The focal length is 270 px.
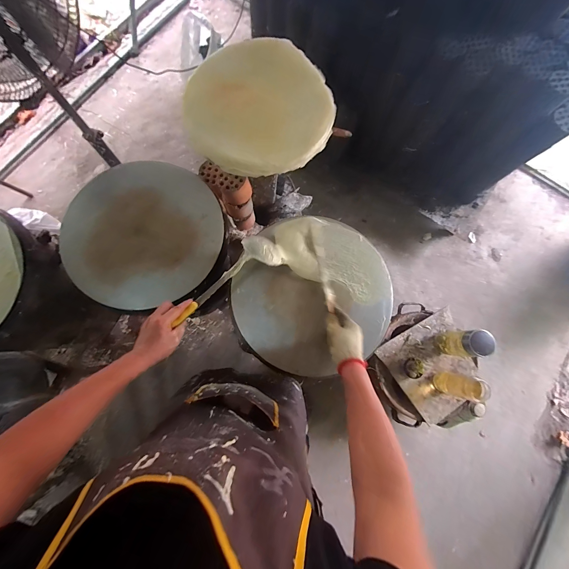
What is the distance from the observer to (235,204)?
90.0 cm

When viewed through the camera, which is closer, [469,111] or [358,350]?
[358,350]

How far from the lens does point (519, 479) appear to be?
1410 mm

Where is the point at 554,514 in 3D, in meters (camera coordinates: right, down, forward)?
(1.341, 1.142, 1.379)

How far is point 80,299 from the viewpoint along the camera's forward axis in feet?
2.765

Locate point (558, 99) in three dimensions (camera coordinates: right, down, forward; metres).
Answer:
(0.924, -0.624, 0.911)

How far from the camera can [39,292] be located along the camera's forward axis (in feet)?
2.245

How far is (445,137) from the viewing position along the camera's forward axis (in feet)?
3.842

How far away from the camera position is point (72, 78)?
1.938 metres

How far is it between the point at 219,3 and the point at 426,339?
8.969ft

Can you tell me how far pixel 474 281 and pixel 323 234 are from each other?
1.359 meters

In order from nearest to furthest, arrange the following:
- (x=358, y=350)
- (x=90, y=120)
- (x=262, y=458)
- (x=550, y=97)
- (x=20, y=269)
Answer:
(x=262, y=458)
(x=358, y=350)
(x=20, y=269)
(x=550, y=97)
(x=90, y=120)

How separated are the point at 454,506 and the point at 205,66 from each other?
7.045ft

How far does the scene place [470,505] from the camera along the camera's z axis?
4.588 feet

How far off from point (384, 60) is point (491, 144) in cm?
57.3

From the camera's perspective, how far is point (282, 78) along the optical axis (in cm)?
74.1

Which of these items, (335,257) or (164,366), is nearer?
(335,257)

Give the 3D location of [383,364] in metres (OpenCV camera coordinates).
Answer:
(0.349, 0.280, 0.951)

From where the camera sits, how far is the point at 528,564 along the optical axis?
1.366m

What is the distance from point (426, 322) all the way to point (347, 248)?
1.710 ft

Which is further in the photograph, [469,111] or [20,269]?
[469,111]

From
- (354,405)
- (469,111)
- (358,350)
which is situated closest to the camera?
(354,405)

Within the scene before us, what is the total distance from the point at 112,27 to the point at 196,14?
1.123 m
